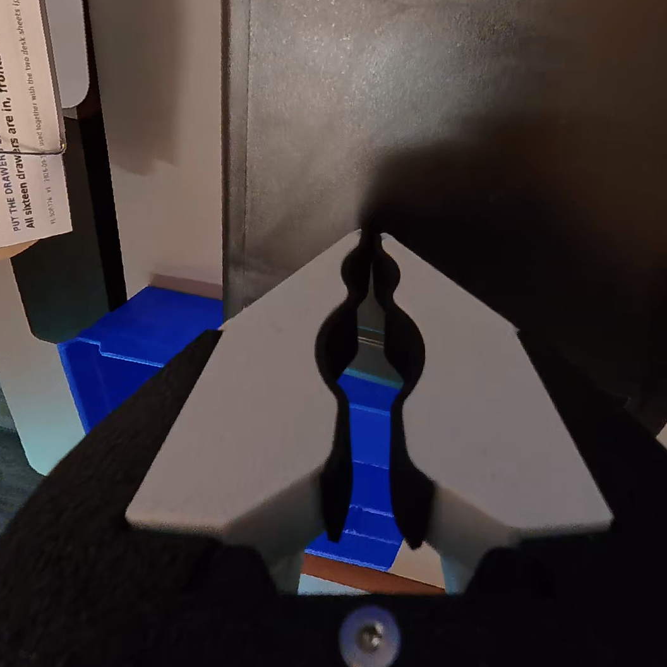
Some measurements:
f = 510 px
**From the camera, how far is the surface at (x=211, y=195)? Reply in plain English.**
The estimated depth of the surface at (x=211, y=195) from the camera is 407 mm.

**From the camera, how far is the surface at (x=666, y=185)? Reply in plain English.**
The estimated depth of the surface at (x=666, y=185) from the camera is 118 mm.

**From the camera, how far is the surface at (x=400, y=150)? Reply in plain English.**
The estimated depth of the surface at (x=400, y=150) from the camera is 131 mm.

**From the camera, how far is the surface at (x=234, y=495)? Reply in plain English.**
The estimated depth of the surface at (x=234, y=495) from the camera is 71 mm.

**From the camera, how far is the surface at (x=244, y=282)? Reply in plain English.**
The estimated depth of the surface at (x=244, y=282) from the camera is 172 mm.

